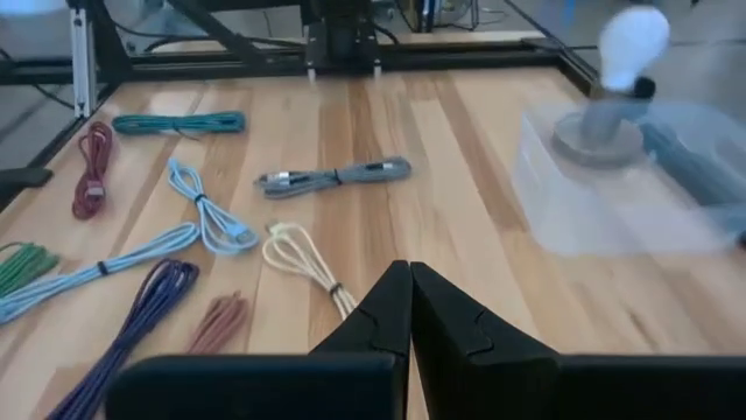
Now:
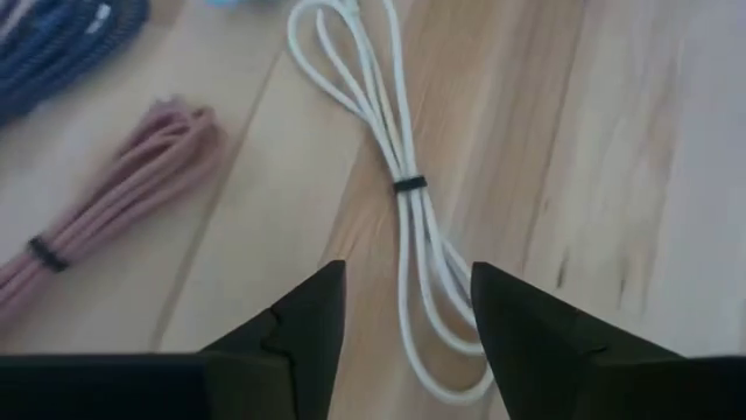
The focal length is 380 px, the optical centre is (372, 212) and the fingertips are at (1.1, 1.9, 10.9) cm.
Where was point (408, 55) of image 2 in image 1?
[318, 244]
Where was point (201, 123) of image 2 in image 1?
[236, 298]
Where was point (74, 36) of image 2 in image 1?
[170, 289]
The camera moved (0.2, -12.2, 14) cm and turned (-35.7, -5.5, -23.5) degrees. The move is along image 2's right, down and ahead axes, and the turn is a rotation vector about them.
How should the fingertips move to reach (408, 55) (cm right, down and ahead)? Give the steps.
Match in image 1: (318, 244)
Lens distortion: small
With the camera's turn undone = (318, 244) rotated by (35.7, 5.5, 23.5) degrees = (394, -29)
Disparity in y = -29 - 55 = -84 px
Pixels from centre = -29 - 212 = -241 px
Depth = (focal length × move down - pixels from centre × move ahead) / disparity = (380 × (-12.2) - (-241) × 14) / (-84) = (-4636 - (-3374)) / (-84) = -1262 / (-84) = 15.0 cm
Right of the camera = (x - centre x) × depth / focal length = (408 - 372) × 15.0 / 380 = 1.4 cm
Down from the camera = (y - centre y) × depth / focal length = (55 - 212) × 15.0 / 380 = -6.2 cm
Offset = (right, down, depth) - fingertips = (1.4, -6.2, 15.0) - (1.1, 1.9, 10.9) = (0.3, -8.1, 4.1) cm
Between the fingers? no
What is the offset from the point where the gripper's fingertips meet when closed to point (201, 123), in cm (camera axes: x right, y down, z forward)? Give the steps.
Match in image 1: (236, 298)
Lens distortion: small
With the camera's turn undone = (236, 298) rotated by (35.7, 5.5, 23.5) degrees = (292, -2)
Disparity in y = -2 - 123 = -125 px
Pixels from centre = -2 - 212 = -214 px
Depth = (focal length × move down - pixels from centre × move ahead) / disparity = (380 × (-12.2) - (-214) × 14) / (-125) = (-4636 - (-2996)) / (-125) = -1640 / (-125) = 13.1 cm
Right of the camera = (x - centre x) × depth / focal length = (201 - 372) × 13.1 / 380 = -5.9 cm
Down from the camera = (y - centre y) × depth / focal length = (123 - 212) × 13.1 / 380 = -3.1 cm
Offset = (right, down, depth) - fingertips = (-5.9, -3.1, 13.1) - (1.1, 1.9, 10.9) = (-7.0, -5.0, 2.2) cm
Between the fingers? no
